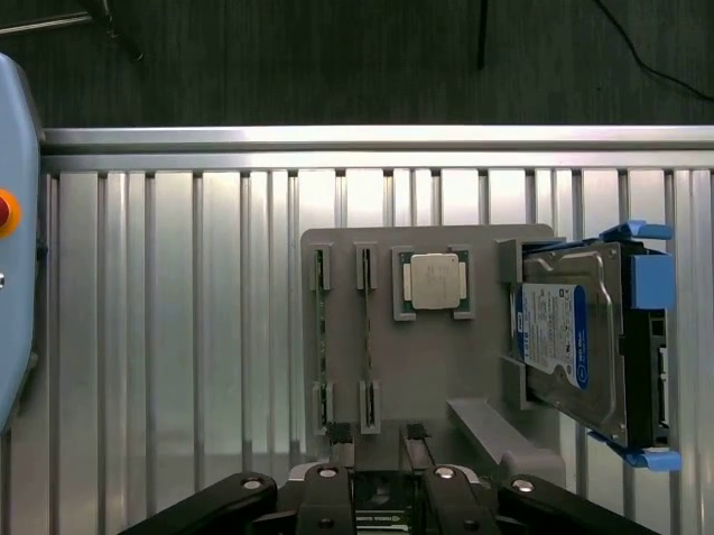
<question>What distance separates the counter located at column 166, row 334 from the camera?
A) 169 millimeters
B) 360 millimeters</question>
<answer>B</answer>
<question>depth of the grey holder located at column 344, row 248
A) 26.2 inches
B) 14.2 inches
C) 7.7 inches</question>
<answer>B</answer>
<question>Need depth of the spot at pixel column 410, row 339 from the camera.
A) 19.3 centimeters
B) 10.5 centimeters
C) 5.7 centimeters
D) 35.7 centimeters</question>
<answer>D</answer>
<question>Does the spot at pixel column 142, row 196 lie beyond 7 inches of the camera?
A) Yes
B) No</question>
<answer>A</answer>
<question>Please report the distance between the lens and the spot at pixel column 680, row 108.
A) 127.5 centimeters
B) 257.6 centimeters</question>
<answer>A</answer>
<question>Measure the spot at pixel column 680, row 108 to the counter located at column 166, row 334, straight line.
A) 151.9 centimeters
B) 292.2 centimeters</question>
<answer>A</answer>
